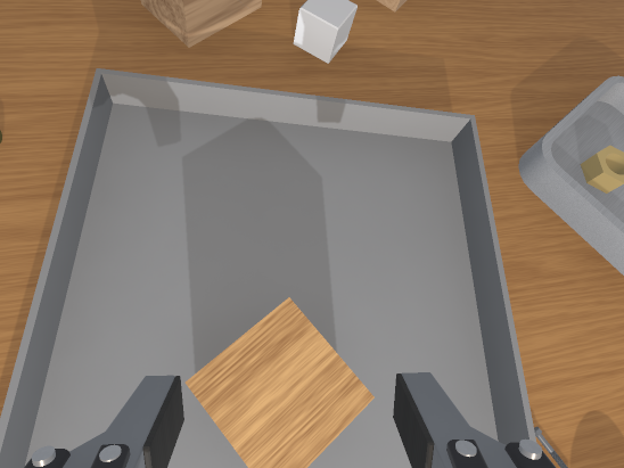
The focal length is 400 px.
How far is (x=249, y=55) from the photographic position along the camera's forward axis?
27.3cm

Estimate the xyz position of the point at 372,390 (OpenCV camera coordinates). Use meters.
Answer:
(0.030, 0.078, 0.196)

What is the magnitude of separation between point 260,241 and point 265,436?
0.105 meters

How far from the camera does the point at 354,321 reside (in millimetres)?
209

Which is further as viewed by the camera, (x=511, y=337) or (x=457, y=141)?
(x=457, y=141)

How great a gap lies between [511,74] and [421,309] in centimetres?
20.9

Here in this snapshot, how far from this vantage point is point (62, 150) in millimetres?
219

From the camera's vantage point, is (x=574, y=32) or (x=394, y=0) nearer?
(x=394, y=0)

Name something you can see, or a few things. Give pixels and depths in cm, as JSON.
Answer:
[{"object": "block", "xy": [323, 24], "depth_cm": 25.9}, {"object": "nut", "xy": [602, 174], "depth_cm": 26.8}, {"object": "tray", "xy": [243, 237], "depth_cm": 21.5}, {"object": "cube", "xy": [280, 396], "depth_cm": 14.1}, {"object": "bolt", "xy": [552, 453], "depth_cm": 20.1}]

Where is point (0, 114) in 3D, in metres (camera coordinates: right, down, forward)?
(-0.178, -0.068, 0.220)

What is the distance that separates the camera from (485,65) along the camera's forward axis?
1.023ft

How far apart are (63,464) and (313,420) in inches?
3.14

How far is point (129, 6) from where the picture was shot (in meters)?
0.270

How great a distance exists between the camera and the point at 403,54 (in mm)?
300

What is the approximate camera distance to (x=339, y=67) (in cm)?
28.3

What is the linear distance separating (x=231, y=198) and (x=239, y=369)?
10.9 cm

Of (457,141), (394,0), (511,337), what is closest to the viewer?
(511,337)

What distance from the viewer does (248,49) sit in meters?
0.274
